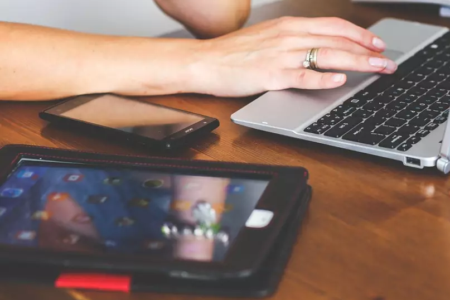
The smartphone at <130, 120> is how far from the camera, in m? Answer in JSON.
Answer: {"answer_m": 0.977}
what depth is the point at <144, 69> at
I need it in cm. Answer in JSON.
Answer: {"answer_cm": 104.1}
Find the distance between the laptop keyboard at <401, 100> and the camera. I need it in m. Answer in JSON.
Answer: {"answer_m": 0.991}
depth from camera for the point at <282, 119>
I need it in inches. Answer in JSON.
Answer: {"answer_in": 38.1}
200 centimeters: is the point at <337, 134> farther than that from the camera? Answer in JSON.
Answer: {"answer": false}
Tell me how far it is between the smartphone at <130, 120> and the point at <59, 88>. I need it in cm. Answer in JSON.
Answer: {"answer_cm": 8.9}
